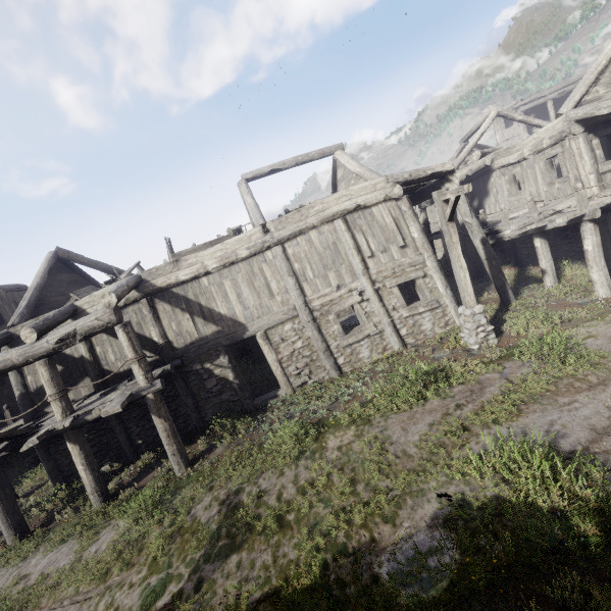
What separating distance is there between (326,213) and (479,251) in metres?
5.77

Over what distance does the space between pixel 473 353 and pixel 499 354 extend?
0.80 meters

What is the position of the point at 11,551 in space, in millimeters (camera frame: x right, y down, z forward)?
(-7474, 6248, 8220)

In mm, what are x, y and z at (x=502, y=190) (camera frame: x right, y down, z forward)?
(9918, -5817, 16577)

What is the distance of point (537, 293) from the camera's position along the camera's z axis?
40.5 feet

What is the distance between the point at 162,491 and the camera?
8.07m

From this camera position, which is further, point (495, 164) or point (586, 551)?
point (495, 164)

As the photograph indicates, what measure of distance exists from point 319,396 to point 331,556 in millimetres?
5626

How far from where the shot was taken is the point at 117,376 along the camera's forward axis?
35.8ft

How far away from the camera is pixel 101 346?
10775mm

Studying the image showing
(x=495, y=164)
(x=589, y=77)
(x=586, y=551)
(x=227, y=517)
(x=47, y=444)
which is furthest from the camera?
(x=495, y=164)

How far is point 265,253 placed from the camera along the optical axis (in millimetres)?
11232

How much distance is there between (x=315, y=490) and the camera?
652 centimetres

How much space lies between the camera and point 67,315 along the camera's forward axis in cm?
1012

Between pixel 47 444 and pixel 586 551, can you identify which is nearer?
pixel 586 551

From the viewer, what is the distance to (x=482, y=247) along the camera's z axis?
11823 millimetres

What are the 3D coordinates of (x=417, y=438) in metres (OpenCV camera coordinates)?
(2.35, 2.79, 6.90)

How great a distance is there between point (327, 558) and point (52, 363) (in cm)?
836

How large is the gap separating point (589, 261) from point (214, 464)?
41.7ft

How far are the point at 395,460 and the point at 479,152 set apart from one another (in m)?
16.2

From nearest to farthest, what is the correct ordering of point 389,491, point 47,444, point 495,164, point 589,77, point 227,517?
point 389,491, point 227,517, point 47,444, point 589,77, point 495,164

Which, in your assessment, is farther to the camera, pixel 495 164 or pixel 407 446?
pixel 495 164

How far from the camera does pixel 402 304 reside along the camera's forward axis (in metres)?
11.7
